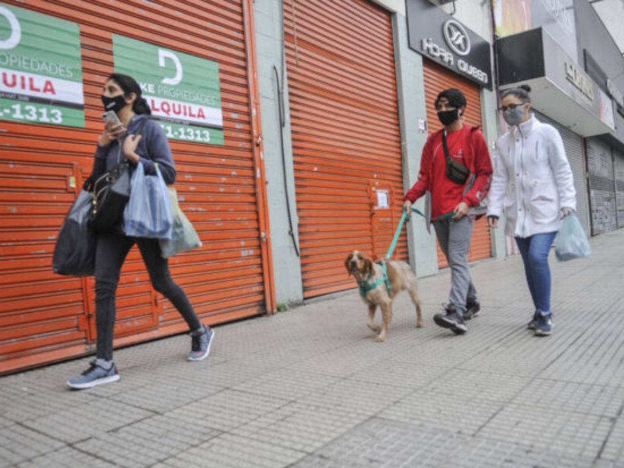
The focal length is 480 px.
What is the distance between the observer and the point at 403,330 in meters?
4.44

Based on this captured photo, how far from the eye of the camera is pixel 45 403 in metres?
2.82

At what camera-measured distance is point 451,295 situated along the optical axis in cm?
416

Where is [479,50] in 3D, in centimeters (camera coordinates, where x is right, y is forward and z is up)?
(402, 1143, 440)

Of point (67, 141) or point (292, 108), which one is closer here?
point (67, 141)

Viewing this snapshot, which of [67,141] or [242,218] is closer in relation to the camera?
[67,141]

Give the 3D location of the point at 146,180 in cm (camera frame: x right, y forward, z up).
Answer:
(-107, 309, 34)

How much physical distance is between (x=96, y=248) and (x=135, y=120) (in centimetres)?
90

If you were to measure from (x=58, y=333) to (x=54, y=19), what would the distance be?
2.57m

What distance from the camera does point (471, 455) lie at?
1869mm

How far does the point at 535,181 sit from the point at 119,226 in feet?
10.7

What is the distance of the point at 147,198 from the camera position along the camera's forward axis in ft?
10.0

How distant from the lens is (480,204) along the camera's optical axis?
422 cm

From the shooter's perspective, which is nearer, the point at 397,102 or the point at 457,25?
the point at 397,102

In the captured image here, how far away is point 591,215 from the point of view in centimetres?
2027

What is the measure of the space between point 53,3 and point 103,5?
0.49 m

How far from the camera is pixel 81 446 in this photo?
2170 millimetres

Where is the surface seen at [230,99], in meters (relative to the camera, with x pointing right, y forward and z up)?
(-0.94, 5.50, 1.55)

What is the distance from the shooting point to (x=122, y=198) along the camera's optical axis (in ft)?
9.93

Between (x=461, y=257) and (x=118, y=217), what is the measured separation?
9.12 ft

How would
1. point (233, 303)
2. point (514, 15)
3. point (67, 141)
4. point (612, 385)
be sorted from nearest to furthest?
point (612, 385) < point (67, 141) < point (233, 303) < point (514, 15)

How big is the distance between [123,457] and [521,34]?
13221 mm

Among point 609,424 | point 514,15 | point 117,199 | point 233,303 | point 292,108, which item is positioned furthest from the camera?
point 514,15
